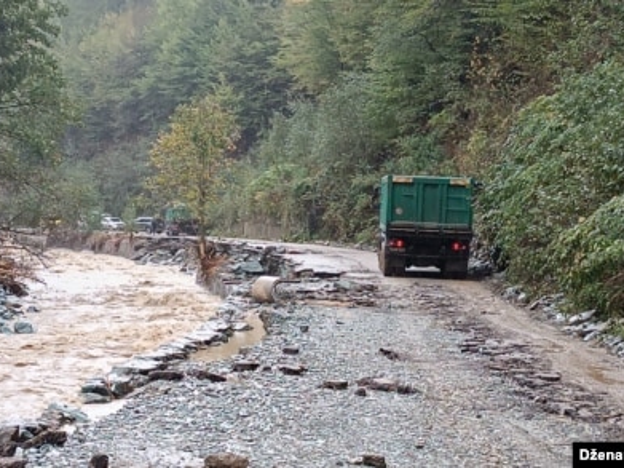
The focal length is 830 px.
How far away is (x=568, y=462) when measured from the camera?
5.57m

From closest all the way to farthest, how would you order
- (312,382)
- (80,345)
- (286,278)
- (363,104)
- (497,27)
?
(312,382)
(80,345)
(286,278)
(497,27)
(363,104)

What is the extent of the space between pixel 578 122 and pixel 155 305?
951 centimetres

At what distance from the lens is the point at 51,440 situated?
6.27m

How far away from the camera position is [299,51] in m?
46.6

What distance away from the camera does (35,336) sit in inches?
530

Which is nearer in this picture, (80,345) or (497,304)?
(80,345)

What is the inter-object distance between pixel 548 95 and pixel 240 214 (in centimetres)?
2599

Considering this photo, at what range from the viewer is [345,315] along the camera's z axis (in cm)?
1330

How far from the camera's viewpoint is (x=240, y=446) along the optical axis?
604cm

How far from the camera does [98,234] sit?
40374mm

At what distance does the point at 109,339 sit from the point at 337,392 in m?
6.22

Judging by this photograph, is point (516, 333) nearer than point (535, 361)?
No

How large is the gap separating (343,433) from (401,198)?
12.3 m

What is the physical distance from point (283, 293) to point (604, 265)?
657 centimetres

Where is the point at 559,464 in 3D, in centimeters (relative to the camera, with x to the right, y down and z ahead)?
(162, 150, 553)

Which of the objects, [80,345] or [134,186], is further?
[134,186]

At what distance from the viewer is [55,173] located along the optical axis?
28.9 metres

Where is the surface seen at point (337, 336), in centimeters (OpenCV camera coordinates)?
(34, 138, 1123)

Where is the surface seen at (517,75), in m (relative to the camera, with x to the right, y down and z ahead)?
(6.41, -4.93, 26.30)

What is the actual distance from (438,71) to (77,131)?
157ft

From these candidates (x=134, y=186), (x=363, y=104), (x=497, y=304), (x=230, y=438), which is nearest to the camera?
(x=230, y=438)

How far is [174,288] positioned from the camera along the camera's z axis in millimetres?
22505
